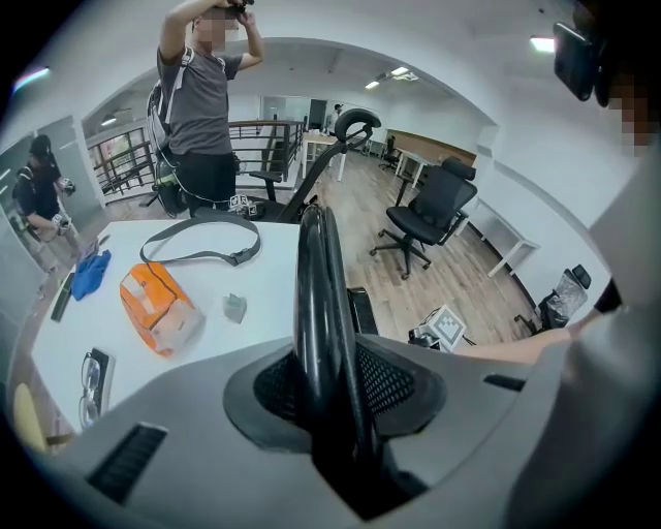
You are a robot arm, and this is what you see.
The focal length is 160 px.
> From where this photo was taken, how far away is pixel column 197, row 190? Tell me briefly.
632 millimetres, roughly.
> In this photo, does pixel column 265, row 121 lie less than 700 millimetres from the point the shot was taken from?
no
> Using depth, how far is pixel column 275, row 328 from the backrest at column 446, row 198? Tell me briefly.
That's roughly 1744 millimetres.
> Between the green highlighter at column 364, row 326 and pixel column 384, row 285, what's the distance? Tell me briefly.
I can't find the green highlighter in this picture.
